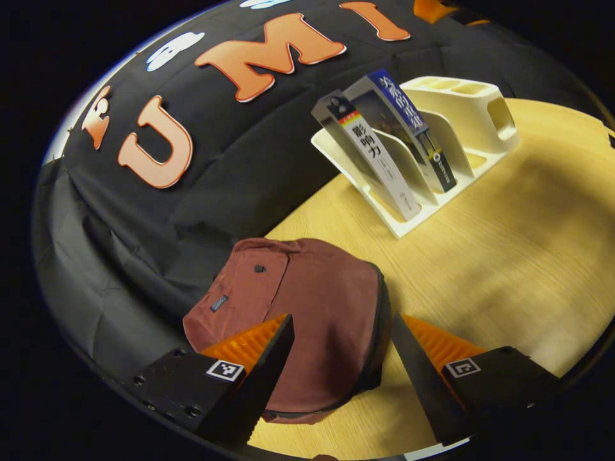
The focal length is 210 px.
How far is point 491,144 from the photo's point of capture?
0.21 m

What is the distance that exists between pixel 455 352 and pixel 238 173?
648 millimetres

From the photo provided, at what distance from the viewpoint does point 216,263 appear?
27.49 inches

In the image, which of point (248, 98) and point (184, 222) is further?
point (184, 222)

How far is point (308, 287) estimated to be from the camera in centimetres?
25.6

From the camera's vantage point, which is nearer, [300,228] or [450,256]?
[450,256]

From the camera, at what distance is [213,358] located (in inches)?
2.77

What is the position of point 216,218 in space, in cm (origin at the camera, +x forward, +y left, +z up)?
(65.6, 31.6, 4.7)

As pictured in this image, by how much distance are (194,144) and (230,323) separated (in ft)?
1.76

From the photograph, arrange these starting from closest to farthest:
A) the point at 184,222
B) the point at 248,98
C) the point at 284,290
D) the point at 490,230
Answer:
1. the point at 490,230
2. the point at 284,290
3. the point at 248,98
4. the point at 184,222

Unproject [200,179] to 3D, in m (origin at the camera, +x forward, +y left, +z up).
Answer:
(0.563, 0.338, 0.179)

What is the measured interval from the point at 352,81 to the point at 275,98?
235mm

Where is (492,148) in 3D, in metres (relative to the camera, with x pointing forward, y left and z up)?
(0.208, -0.300, 0.163)

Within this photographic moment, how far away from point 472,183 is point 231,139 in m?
0.59

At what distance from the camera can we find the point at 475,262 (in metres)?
0.16

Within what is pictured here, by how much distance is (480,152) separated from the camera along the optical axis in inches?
9.30

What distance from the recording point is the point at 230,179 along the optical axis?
0.59 m

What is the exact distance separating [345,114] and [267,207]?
515 millimetres

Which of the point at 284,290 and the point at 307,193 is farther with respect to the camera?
the point at 307,193

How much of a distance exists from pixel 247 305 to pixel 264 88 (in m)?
0.59

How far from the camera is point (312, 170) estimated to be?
2.059 feet

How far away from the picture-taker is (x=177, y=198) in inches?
22.91

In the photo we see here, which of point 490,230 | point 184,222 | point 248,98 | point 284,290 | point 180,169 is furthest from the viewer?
point 184,222
